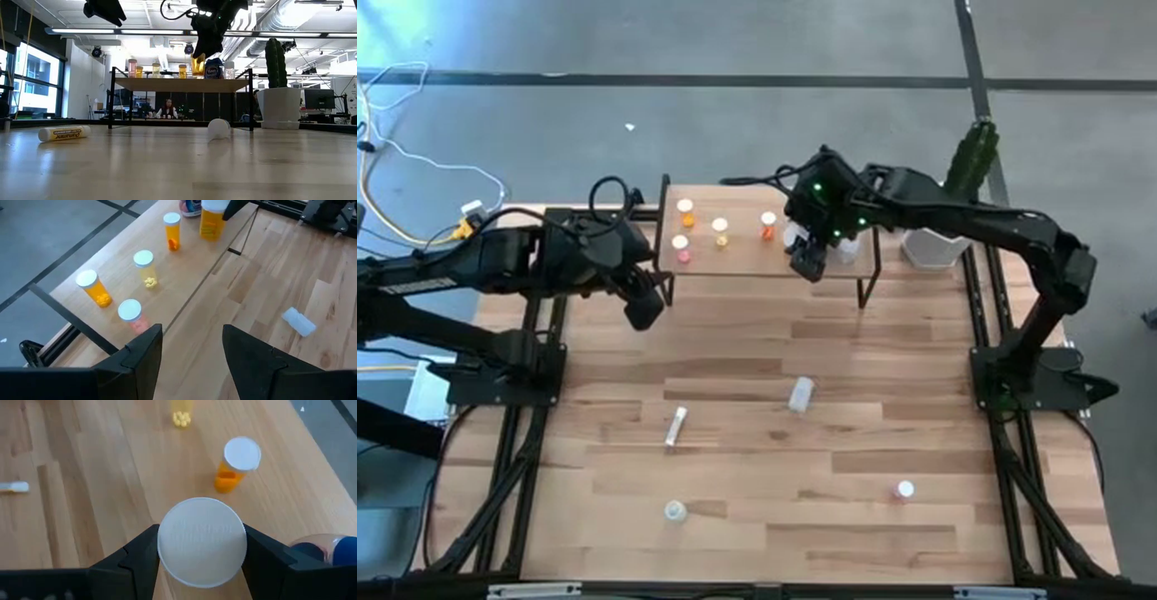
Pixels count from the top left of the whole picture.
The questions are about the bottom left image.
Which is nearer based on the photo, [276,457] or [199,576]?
[199,576]

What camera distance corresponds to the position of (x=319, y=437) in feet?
4.36

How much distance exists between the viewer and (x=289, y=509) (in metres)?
0.18

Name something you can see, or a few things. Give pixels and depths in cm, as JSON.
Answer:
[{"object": "white cap", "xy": [202, 541], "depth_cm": 9.0}]

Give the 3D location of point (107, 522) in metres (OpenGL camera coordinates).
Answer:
(-0.134, -0.039, -0.326)

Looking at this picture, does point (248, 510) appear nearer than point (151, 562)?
No

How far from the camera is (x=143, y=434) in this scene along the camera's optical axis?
20.0 cm

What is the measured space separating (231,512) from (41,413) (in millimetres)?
477

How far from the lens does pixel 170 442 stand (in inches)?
7.77

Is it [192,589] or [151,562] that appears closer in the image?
[151,562]

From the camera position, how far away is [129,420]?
205 millimetres

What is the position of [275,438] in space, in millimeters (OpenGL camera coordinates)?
(103, 68, -197)

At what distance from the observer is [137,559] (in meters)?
0.07

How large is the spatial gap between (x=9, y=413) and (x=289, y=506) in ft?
1.81

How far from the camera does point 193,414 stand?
207 mm

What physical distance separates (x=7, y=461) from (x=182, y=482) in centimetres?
38.9

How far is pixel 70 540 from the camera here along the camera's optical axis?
0.32 metres

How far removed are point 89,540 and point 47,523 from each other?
0.09 m
